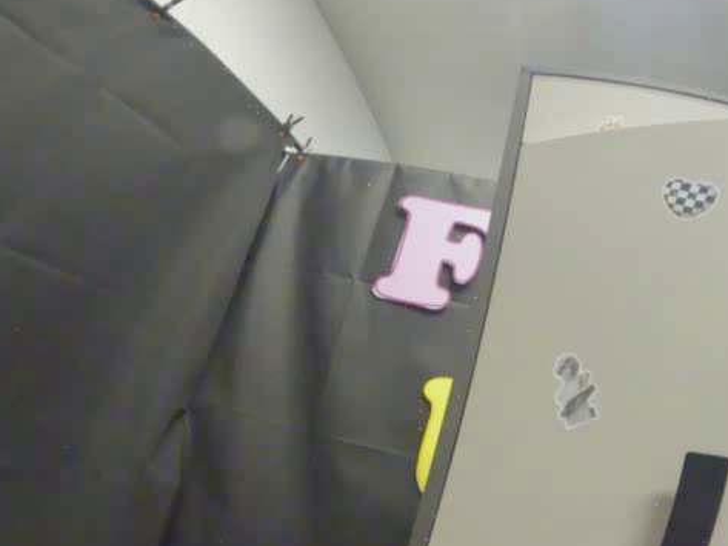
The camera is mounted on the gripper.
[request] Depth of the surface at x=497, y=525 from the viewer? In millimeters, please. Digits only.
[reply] 383
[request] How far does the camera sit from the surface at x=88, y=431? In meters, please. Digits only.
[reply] 0.849
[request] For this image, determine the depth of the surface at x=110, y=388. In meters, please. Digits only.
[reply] 0.919
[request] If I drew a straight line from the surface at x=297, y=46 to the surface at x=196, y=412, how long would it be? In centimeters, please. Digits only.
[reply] 171.8
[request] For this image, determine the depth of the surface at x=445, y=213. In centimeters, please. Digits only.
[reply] 132.8
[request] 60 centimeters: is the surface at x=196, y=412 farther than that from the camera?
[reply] yes
